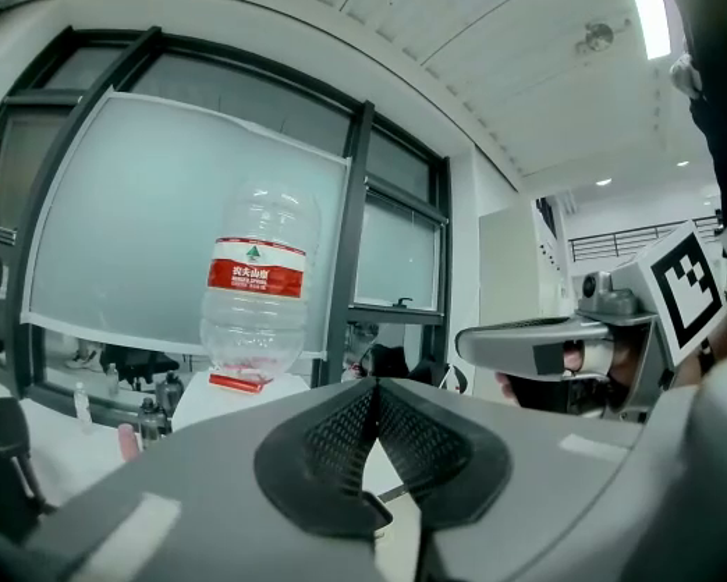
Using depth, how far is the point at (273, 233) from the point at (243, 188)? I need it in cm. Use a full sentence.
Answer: The point at (273, 233) and the point at (243, 188) sit about 13 centimeters from each other.
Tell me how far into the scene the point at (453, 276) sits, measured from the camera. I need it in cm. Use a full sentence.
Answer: In camera coordinates, the point at (453, 276) has a depth of 157 centimeters.
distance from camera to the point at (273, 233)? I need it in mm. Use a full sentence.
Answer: The distance between the lens and the point at (273, 233) is 380 millimeters.
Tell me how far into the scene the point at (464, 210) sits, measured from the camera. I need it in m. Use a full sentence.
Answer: Seen from the camera, the point at (464, 210) lies at a depth of 1.53 meters.
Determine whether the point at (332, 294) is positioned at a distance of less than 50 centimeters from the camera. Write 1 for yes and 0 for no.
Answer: 0
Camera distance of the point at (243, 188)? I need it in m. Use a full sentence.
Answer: In this image, the depth of the point at (243, 188) is roughly 0.38 meters.
